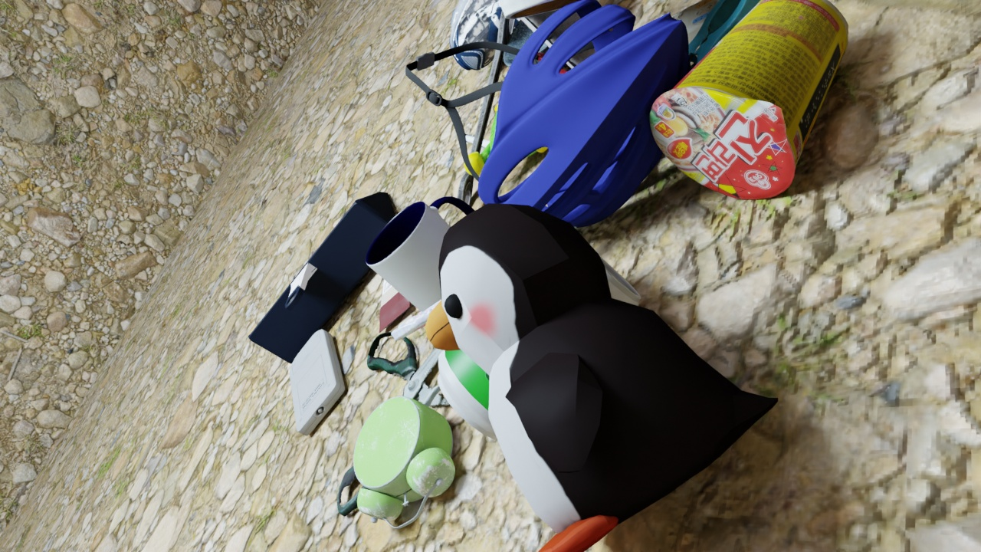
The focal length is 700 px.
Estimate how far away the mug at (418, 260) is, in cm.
67.6
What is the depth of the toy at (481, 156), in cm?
73.5
